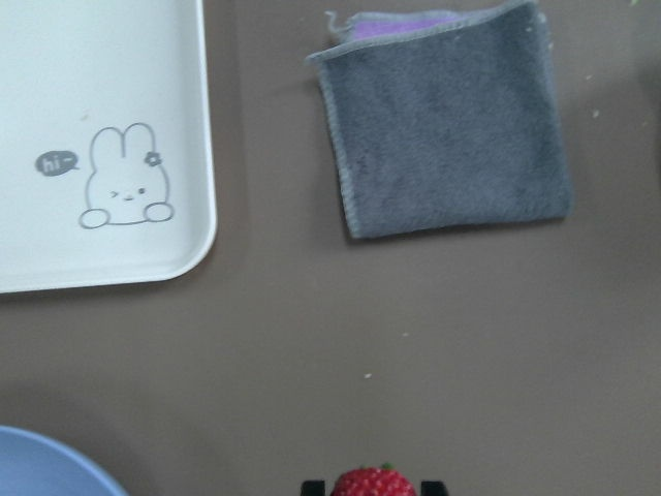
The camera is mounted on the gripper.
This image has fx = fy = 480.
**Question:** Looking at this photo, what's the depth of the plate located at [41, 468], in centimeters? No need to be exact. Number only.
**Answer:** 27

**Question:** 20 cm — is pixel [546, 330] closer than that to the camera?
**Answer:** no

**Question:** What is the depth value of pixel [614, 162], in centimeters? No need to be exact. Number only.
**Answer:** 27

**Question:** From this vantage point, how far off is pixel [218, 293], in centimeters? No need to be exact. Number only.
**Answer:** 28

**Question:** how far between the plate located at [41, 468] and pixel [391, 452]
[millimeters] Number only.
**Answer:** 198

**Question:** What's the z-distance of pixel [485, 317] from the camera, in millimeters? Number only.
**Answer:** 265

